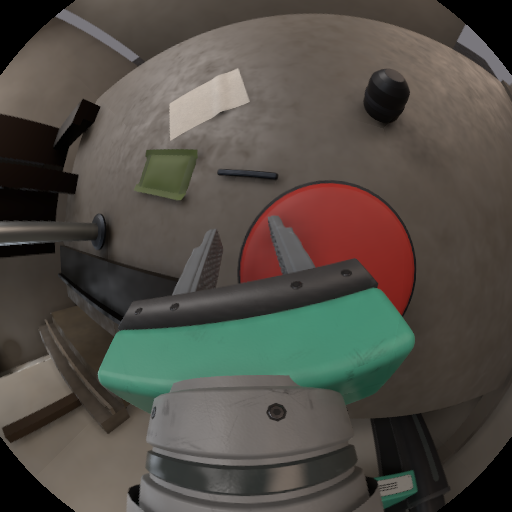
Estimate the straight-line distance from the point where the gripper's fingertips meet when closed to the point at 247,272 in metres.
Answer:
0.044

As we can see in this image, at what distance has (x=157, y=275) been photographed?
35.4cm

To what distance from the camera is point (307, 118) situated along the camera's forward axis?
261mm

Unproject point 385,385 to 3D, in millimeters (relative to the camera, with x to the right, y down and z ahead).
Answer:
(256, 256, 248)

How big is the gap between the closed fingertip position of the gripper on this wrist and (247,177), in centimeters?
16.1

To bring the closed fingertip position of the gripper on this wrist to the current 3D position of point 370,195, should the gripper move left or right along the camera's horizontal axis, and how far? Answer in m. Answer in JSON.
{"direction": "right", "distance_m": 0.129}

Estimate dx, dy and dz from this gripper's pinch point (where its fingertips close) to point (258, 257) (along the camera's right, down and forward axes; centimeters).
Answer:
(1.4, 2.4, 1.1)

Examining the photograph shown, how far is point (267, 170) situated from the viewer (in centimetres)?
29.0

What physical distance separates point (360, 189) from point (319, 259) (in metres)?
0.087

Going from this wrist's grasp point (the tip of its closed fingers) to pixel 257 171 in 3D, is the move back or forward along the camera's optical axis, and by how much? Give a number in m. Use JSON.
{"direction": "forward", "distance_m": 0.102}

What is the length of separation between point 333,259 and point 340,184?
0.258 ft

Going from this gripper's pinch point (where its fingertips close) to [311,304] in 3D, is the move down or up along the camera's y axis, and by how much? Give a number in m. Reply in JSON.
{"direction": "down", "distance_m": 0.039}

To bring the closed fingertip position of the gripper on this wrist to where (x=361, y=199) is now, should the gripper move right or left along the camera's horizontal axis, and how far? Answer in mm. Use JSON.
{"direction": "right", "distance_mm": 116}

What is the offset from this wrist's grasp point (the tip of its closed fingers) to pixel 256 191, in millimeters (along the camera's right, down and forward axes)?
(12, -84, 114)

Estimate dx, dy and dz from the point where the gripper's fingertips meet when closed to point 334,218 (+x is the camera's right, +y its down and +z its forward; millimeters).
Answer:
(87, -14, -15)

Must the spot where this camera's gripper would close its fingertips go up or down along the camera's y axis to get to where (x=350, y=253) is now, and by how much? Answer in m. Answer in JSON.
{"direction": "down", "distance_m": 0.020}

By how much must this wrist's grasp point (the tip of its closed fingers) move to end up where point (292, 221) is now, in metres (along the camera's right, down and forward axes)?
(0.047, -0.012, -0.002)

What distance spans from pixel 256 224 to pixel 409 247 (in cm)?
16.8

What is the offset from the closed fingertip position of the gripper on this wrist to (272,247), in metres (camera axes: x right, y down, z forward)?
(0.028, 0.014, 0.006)

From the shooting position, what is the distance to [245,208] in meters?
0.306
